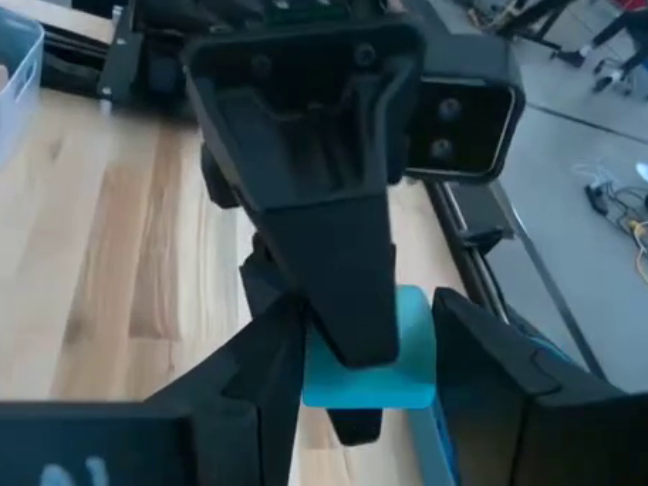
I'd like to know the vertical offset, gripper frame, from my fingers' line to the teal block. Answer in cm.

That's 1.0 cm down, gripper frame.

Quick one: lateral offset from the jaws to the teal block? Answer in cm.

Best guess: 0.6 cm right.

